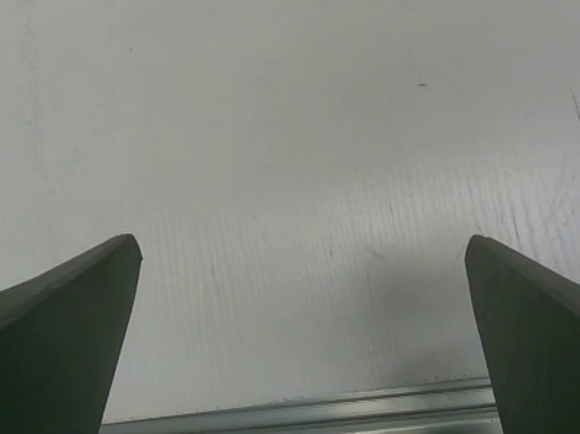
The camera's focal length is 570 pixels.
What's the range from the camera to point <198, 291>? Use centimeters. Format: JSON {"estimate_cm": 38.4}
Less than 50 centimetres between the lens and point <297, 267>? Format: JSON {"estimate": true}
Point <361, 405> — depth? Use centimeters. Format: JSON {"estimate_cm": 35.1}
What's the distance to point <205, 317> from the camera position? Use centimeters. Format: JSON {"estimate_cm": 38.2}
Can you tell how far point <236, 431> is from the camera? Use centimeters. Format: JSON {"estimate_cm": 37.0}
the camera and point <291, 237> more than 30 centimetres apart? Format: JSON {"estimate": true}
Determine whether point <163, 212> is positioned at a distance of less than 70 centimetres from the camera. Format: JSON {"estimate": true}
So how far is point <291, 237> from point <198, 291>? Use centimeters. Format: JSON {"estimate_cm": 7.4}
